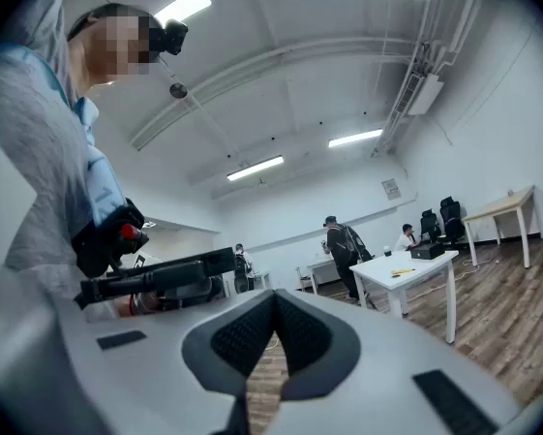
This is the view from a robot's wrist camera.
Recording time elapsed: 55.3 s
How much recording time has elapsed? The elapsed recording time is 55.3 s.
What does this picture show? A wide-angle view of a white-walled room with several people, tables and chairs, seen past a black gripper, with a person wearing head-mounted gear close by on the left.
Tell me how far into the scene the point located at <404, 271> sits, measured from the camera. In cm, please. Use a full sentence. From the lens, the point located at <404, 271> is about 73 centimeters away.
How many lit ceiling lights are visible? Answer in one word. Three
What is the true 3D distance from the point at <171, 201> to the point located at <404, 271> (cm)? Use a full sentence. distance from the point at <171, 201> to the point located at <404, 271> is roughly 364 centimeters
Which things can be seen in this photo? People, white tables, black chairs, ceiling lights, a wooden-look floor and a black gripper are in view.
